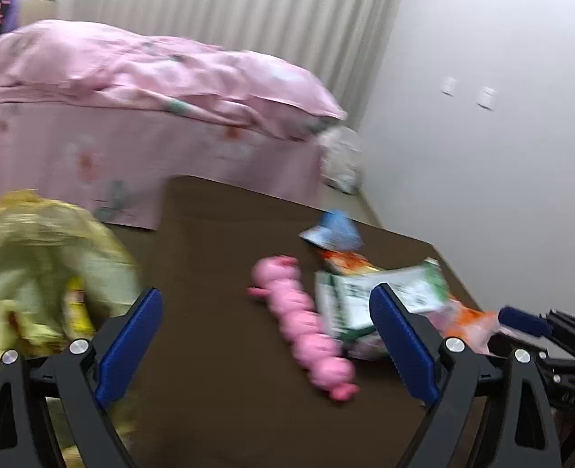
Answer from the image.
measured depth of the spot at <150, 171> (m): 0.47
measured depth of the spot at <448, 121> (m): 1.08
measured depth of the spot at <362, 4> (m): 1.59
